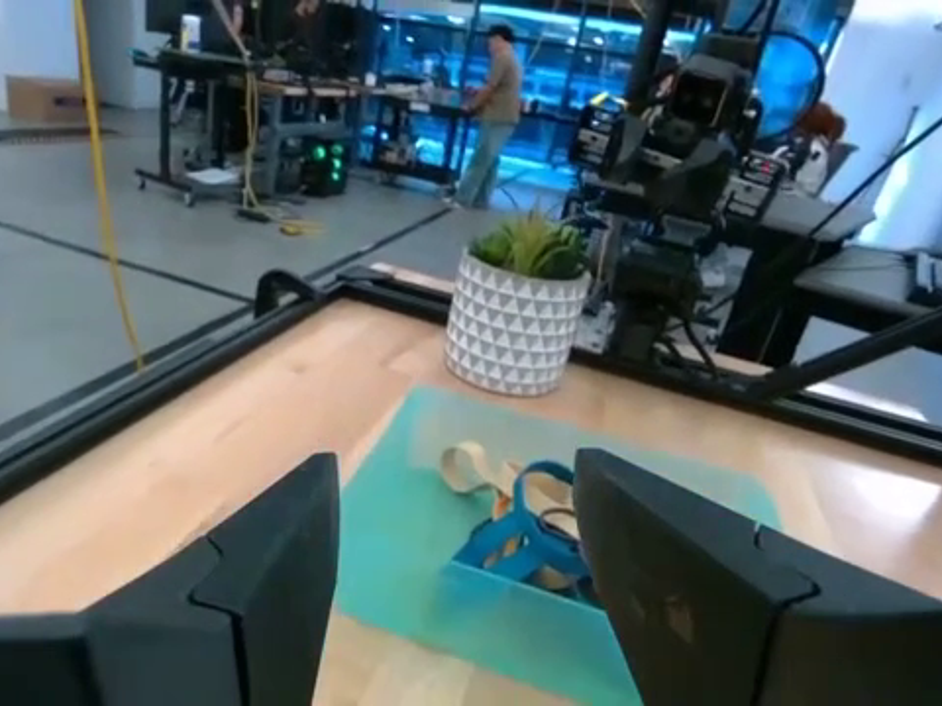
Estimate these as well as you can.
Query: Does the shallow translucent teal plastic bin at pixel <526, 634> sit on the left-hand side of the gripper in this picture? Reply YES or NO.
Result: NO.
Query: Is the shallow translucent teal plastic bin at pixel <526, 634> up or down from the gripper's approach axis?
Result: Down.
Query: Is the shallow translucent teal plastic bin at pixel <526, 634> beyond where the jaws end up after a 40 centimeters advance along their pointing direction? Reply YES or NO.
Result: NO.
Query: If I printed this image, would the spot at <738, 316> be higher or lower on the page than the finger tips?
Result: Higher.
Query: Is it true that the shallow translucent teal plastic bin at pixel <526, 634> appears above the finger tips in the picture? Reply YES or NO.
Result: NO.
